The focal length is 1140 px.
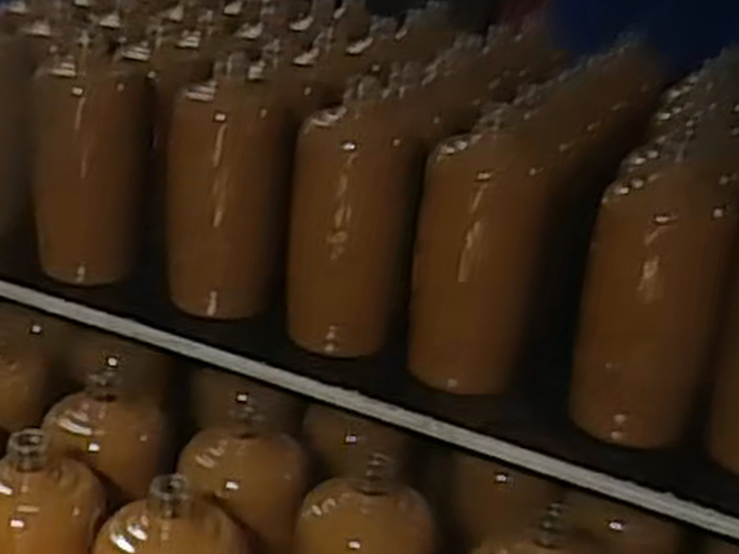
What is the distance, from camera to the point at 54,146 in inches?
33.94

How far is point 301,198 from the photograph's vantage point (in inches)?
31.31

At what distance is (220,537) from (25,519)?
115 millimetres

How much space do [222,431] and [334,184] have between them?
18.9 cm

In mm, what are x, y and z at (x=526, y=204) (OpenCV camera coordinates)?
(108, -49, 788)

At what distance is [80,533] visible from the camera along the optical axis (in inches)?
25.26

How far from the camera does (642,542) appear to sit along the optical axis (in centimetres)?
72.6

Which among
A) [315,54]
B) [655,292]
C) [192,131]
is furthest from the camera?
[315,54]

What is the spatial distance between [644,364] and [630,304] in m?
0.039

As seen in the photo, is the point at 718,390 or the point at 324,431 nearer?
the point at 718,390

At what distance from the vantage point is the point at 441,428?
725 mm

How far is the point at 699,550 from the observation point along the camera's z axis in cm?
75.1

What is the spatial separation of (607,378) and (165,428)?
35.8 centimetres

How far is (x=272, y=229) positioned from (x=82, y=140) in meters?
0.161

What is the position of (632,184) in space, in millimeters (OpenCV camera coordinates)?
(161, -56, 706)

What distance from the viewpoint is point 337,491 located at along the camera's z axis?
2.204 ft

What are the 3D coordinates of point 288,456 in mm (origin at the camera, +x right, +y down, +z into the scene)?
(-51, 112, 704)

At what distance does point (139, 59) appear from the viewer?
3.102 ft

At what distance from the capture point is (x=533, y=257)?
2.562ft

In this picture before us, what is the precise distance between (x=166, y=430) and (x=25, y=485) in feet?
0.850

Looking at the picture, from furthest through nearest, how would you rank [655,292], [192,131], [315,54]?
[315,54], [192,131], [655,292]

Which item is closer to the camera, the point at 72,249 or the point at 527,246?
the point at 527,246

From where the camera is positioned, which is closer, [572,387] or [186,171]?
[572,387]
